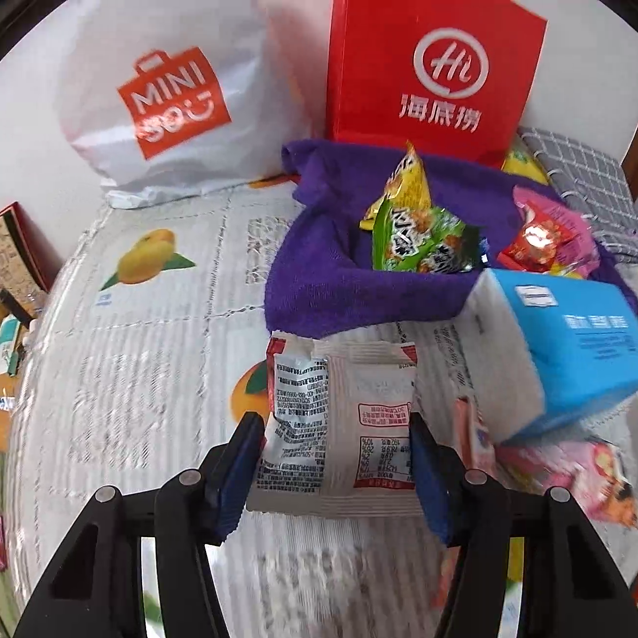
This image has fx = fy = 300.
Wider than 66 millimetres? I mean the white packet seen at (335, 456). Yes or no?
No

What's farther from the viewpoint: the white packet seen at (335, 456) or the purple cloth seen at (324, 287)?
The purple cloth

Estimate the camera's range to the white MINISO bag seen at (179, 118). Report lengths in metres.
0.185 metres

